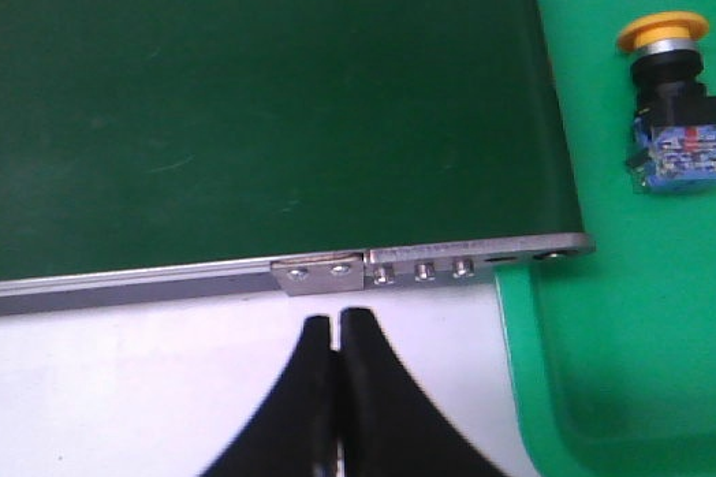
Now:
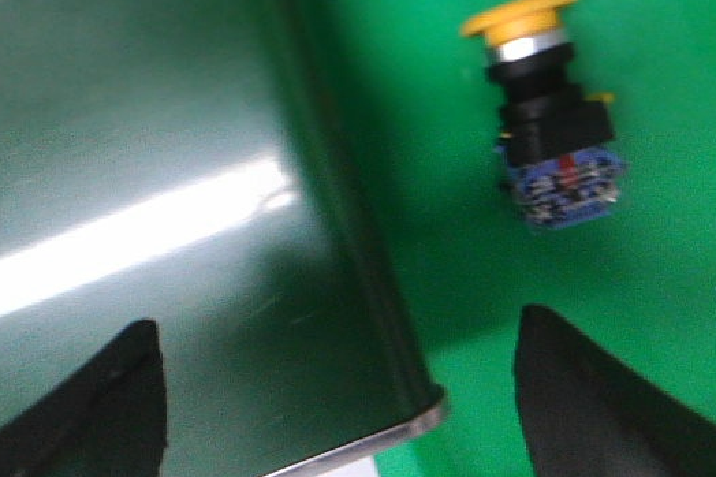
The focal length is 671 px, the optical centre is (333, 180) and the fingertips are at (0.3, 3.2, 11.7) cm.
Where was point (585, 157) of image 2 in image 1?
[706, 132]
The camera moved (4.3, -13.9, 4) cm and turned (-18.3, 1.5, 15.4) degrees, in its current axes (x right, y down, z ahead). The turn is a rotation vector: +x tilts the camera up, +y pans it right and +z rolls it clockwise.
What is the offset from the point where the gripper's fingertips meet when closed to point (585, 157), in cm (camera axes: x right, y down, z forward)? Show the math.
In image 1: (706, 132)
Lens distortion: small
Corrected for the turn = (706, 132) rotated by (18.3, -1.5, -15.4) degrees = (662, -200)
Parallax in y = -200 − 157 = -357 px
Pixels from centre = -200 − 180 = -380 px
Depth = (focal length × move down − pixels from centre × move ahead) / parallax = (671 × (-13.9) − (-380) × 4) / (-357) = (-9326.9 − (-1520)) / (-357) = -7806.9 / (-357) = 21.9 cm
Right of the camera = (x − centre x) × depth / focal length = (585 − 333) × 21.9 / 671 = 8.2 cm
Down from the camera = (y − centre y) × depth / focal length = (157 − 180) × 21.9 / 671 = -0.8 cm
Offset = (right, down, depth) − fingertips = (8.2, -0.8, 21.9) − (0.3, 3.2, 11.7) = (7.9, -4.0, 10.2) cm
Would closing now pinch that exact spot? no
